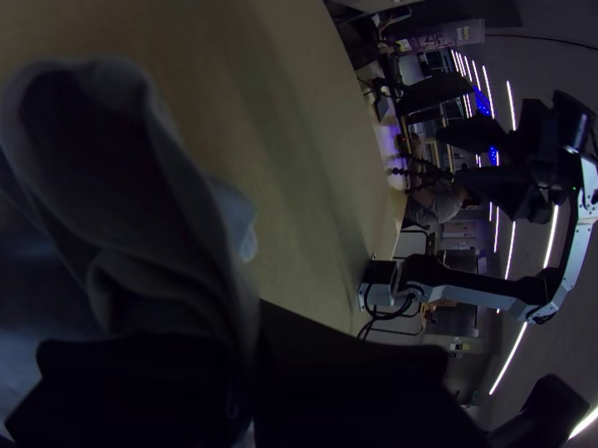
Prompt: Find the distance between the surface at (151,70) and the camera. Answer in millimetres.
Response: Approximately 177 millimetres.

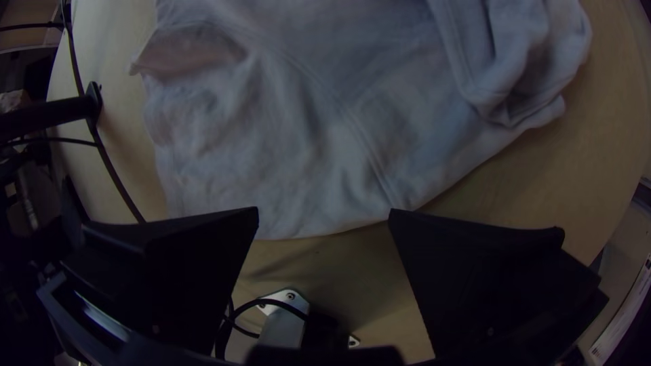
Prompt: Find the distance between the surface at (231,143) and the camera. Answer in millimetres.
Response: Approximately 153 millimetres.

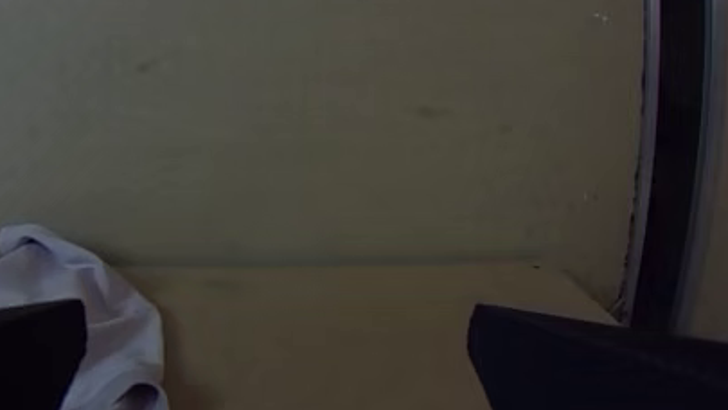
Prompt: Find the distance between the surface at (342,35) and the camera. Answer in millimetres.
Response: Approximately 538 millimetres.

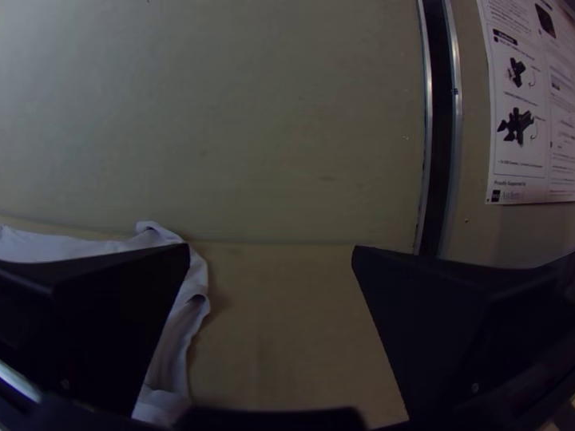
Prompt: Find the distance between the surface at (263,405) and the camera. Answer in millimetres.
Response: Approximately 197 millimetres.

